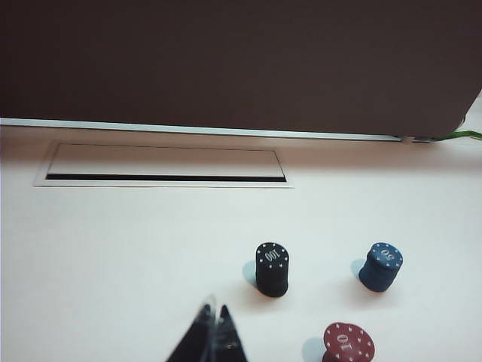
What side-to-side motion aligns the claw with the red chip seen at [348, 341]?
0.104 m right to line up with the red chip seen at [348, 341].

How far in front of the tool tip does the red chip seen at [348, 341] sit along the gripper's axis, ignoring sideways offset?
That'd be 0.149 m.

